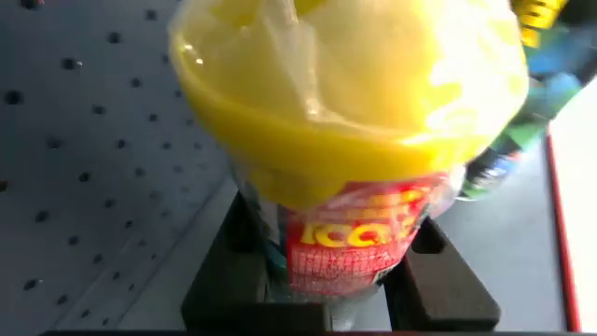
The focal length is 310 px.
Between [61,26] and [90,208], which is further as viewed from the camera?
[90,208]

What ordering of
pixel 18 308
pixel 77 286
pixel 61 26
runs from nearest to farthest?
pixel 61 26
pixel 18 308
pixel 77 286

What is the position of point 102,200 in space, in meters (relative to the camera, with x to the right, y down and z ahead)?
(-0.109, 0.014, 0.170)

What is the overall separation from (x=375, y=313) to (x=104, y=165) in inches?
7.50

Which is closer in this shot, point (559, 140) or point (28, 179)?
point (28, 179)

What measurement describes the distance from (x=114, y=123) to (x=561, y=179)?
1.186 ft

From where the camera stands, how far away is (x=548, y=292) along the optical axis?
8.28 inches

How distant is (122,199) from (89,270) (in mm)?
44

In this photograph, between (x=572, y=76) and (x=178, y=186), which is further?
(x=178, y=186)

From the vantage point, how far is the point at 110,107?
6.12 inches

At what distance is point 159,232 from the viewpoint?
0.22 m

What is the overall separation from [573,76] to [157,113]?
236 mm

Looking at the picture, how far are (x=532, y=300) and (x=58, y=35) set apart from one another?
306mm

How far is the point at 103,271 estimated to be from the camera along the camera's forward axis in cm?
18.6

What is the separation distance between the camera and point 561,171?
11.22 inches

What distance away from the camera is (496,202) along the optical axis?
257 millimetres

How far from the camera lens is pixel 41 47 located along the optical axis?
0.12 m

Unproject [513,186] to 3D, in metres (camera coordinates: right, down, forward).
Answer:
(0.192, 0.010, 0.268)

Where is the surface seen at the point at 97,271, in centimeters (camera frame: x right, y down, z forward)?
(-11.9, 5.8, 18.2)

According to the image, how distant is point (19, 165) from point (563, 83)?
0.879ft

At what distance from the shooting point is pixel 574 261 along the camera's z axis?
0.23 metres

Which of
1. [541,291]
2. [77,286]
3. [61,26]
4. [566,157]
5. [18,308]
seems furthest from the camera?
[566,157]

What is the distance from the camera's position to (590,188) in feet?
0.92
